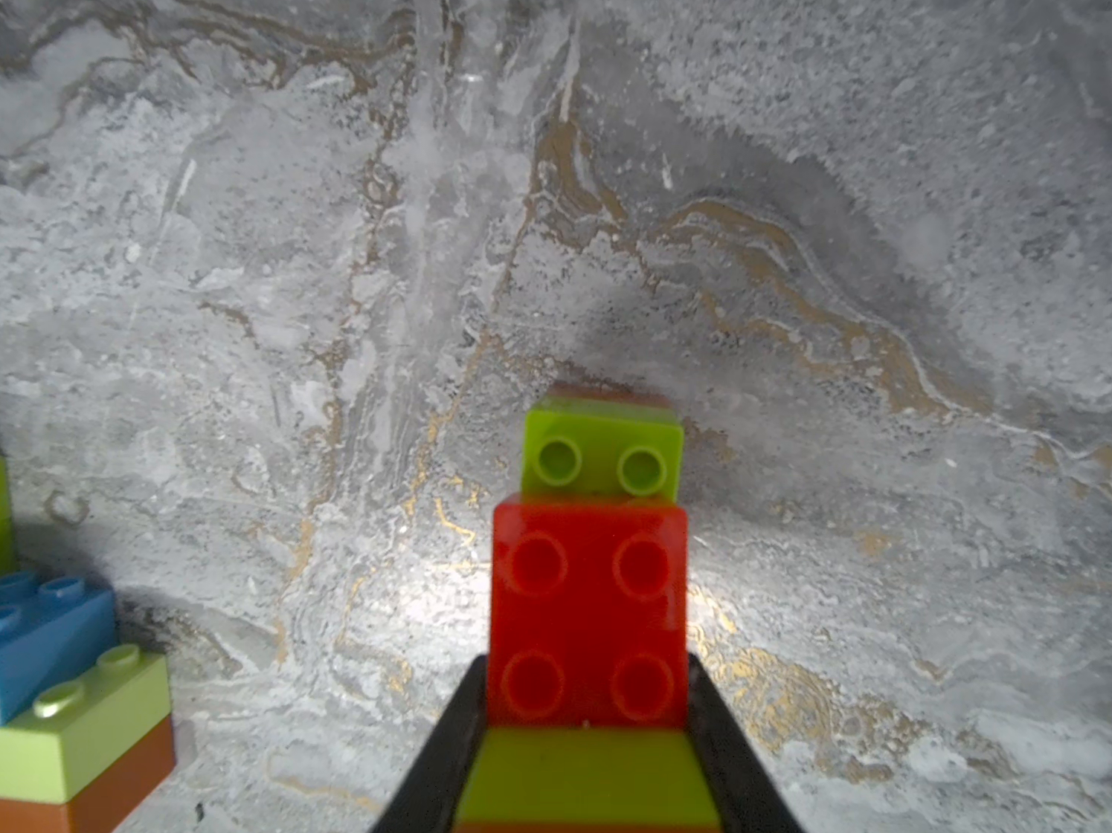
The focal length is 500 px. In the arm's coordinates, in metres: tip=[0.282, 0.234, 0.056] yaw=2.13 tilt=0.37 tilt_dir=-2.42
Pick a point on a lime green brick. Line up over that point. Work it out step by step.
Lime green brick: at (33, 760)
Where the gripper would land: (593, 684)
Gap right in the picture: about -0.144 m
Gap up in the picture: about -0.040 m
Picture right, in the arm's axes = (cos(yaw), sin(yaw)) = (cos(2.13), sin(2.13)) = (-0.531, 0.848)
Picture up, in the arm's axes = (-sin(yaw), cos(yaw)) = (-0.848, -0.531)
Move = gap right * picture right + gap up * picture up = -0.144 * (-0.531, 0.848) + (-0.040) * (-0.848, -0.531) = (0.110, -0.101) m
Goal = tip + move = (0.282, 0.234) + (0.110, -0.101) = (0.392, 0.133) m
Length of the move = sqrt(0.110^2 + (-0.101)^2) = 0.149 m
Lined up before the move (within 0.02 m)? 0.149 >= 0.02, so no
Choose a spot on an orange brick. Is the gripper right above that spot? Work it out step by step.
Orange brick: at (4, 825)
Where the gripper would land: (593, 684)
Gap right in the picture: about -0.156 m
Gap up in the picture: about -0.058 m
Picture right, in the arm's axes = (cos(yaw), sin(yaw)) = (cos(2.13), sin(2.13)) = (-0.531, 0.848)
Picture up, in the arm's axes = (-sin(yaw), cos(yaw)) = (-0.848, -0.531)
Move = gap right * picture right + gap up * picture up = -0.156 * (-0.531, 0.848) + (-0.058) * (-0.848, -0.531) = (0.132, -0.101) m
Goal = tip + move = (0.282, 0.234) + (0.132, -0.101) = (0.414, 0.133) m
Length of the move = sqrt(0.132^2 + (-0.101)^2) = 0.166 m
Lined up (within 0.02 m)? 0.166 >= 0.02, so no
